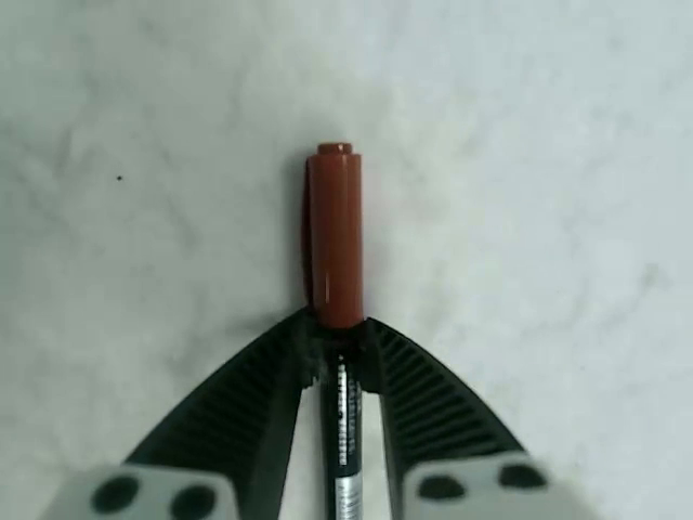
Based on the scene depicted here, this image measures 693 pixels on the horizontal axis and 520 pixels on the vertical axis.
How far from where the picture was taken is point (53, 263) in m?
0.12

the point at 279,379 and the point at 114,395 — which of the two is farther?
the point at 114,395

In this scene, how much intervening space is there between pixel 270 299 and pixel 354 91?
5.6cm

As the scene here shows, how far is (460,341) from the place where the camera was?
13.3cm

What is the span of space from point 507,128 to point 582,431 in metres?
0.09

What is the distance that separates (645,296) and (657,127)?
0.147ft

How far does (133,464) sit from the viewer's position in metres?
0.08

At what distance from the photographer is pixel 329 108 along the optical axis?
4.64 inches

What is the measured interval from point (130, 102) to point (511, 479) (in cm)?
11.1

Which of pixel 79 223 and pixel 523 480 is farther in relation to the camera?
pixel 79 223

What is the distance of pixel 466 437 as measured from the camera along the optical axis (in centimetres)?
8.8

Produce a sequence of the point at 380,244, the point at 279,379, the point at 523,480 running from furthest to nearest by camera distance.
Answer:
the point at 380,244
the point at 279,379
the point at 523,480

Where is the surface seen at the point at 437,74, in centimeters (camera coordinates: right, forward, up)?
(2.0, 11.8, 4.5)

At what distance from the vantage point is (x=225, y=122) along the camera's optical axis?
117 millimetres

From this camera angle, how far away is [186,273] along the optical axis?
0.12 metres

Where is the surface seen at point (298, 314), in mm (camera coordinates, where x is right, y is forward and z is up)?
(-14, 119, -13)

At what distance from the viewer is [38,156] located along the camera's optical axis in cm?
11.5

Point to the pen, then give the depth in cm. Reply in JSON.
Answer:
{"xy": [334, 238], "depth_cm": 11.2}
